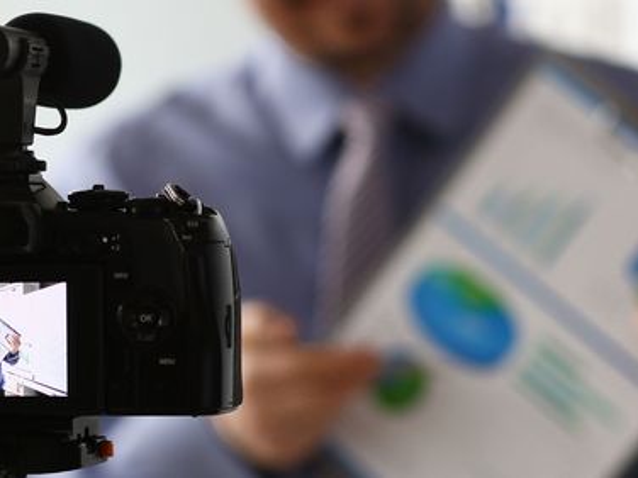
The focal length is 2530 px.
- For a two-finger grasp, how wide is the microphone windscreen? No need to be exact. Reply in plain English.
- The estimated width of the microphone windscreen is 0.04 meters.
